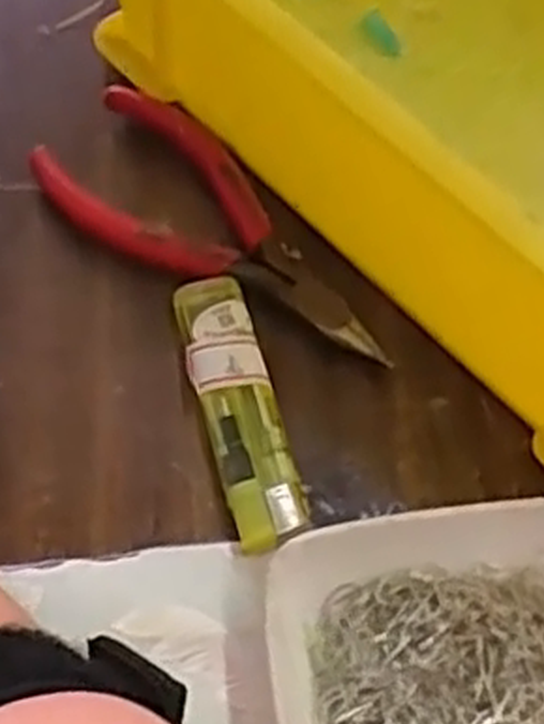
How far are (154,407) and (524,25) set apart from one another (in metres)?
0.184

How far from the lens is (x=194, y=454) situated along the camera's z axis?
0.953 feet

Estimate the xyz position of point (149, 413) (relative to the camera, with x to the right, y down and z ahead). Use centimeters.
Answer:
(-3.3, 1.4, 29.5)

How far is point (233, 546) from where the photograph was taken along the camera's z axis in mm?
279

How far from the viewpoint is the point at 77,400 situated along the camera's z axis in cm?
29.8

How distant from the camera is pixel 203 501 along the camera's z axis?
0.936 feet

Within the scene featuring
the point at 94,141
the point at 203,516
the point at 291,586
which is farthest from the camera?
the point at 94,141

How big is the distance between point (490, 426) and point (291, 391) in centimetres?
5.5

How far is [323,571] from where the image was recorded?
261 millimetres

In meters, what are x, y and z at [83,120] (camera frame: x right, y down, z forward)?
(-0.060, -0.077, 0.347)

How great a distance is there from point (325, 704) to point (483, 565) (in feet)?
0.172

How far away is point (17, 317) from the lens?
31.2 cm

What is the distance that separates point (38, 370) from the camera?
302mm

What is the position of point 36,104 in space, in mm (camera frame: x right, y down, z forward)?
(-76, -84, 351)

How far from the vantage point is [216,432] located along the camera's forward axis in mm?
289

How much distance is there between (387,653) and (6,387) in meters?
0.123

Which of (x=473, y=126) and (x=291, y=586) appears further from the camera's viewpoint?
(x=473, y=126)

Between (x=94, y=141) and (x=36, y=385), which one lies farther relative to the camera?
(x=94, y=141)

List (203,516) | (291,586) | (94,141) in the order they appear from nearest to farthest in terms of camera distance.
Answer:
(291,586) < (203,516) < (94,141)

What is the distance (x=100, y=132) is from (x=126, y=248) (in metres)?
0.054

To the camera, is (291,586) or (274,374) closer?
(291,586)

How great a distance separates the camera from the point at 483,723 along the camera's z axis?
25.2 cm

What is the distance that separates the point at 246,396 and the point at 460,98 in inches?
5.09
